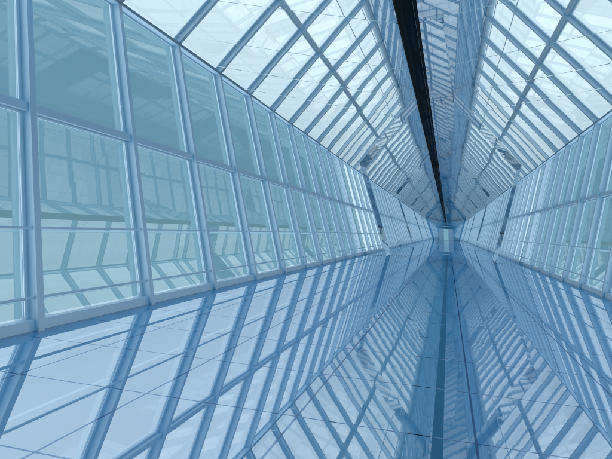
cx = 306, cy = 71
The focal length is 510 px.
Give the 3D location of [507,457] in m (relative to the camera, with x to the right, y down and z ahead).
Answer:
(1.03, 1.97, 2.59)

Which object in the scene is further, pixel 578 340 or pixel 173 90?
pixel 173 90

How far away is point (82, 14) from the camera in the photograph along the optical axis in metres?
50.3

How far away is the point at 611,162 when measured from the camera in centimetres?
1279

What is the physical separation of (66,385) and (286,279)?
7868mm

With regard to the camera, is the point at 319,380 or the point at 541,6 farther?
the point at 541,6

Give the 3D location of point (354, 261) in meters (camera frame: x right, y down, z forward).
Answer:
(1.72, 6.77, 18.06)

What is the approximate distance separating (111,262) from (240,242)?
49.0 feet

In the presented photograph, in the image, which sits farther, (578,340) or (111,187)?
(111,187)

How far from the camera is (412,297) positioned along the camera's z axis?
28.7 ft

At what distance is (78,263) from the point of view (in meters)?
40.3

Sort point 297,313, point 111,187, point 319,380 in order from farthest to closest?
point 111,187 → point 297,313 → point 319,380

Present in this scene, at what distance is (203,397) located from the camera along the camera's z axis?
324cm

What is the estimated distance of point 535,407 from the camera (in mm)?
3369

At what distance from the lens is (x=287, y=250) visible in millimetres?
27541

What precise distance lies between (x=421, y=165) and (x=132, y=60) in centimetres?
3344

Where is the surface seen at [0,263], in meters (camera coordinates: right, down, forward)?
(-26.28, 16.49, 43.59)

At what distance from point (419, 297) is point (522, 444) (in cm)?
638

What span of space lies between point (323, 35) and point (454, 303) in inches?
195

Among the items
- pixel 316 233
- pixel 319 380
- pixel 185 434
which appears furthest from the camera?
pixel 316 233

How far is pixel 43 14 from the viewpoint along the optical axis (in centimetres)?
5124

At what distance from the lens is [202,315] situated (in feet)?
20.0

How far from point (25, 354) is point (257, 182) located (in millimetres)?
27035
